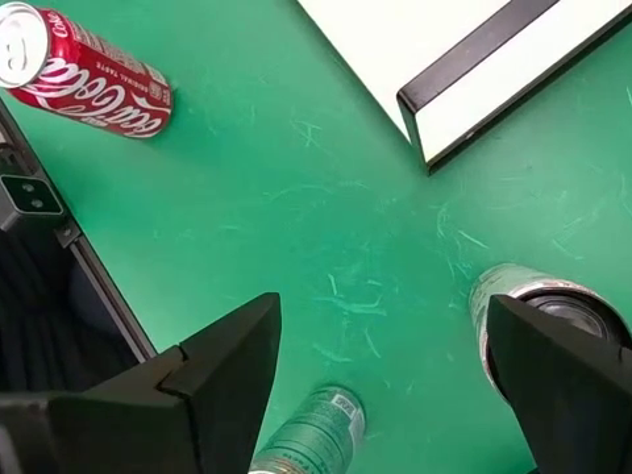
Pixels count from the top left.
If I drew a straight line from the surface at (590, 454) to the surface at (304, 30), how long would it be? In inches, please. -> 14.4 in
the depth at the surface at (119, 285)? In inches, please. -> 16.3 in
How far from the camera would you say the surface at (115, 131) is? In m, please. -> 0.369 m
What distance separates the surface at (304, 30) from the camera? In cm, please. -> 36.1 cm
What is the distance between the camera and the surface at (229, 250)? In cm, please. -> 38.0 cm
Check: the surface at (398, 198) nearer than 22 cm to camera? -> no
